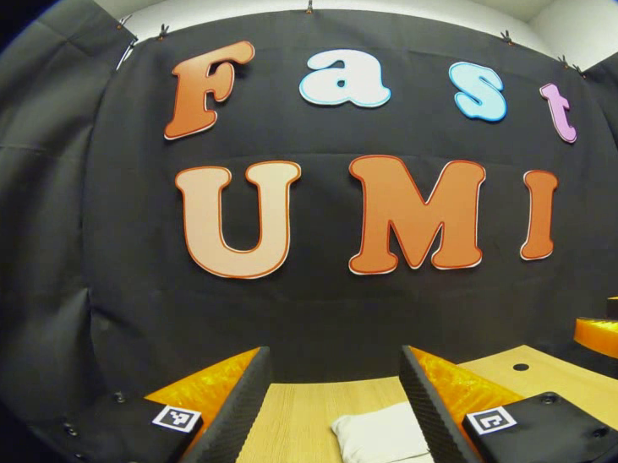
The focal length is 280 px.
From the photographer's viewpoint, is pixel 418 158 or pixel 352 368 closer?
pixel 418 158

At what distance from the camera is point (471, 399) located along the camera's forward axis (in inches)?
2.94

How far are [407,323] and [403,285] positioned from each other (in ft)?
0.459

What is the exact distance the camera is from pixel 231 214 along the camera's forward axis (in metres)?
0.686

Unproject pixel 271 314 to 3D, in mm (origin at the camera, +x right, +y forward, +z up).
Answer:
(-107, 718, -262)

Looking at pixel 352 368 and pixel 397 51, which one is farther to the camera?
pixel 352 368

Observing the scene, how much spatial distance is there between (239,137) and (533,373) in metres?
1.148

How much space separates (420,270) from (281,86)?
68.2 centimetres

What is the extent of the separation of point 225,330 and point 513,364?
3.063 ft

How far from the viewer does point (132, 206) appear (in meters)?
0.685

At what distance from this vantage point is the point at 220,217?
26.95 inches

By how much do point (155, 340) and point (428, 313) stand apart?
2.905 feet

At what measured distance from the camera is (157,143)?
660mm

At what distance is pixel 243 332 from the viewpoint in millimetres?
734

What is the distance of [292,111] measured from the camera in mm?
638

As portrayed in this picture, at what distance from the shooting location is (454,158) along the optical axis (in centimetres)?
63.6

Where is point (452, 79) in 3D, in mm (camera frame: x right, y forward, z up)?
(405, 593, 512)

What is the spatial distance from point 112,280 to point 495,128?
130.9 centimetres

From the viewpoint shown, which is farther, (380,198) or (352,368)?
(352,368)

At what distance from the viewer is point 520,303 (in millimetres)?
692

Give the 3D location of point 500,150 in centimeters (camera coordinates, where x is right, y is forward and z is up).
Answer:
(56.3, 62.5, 28.0)
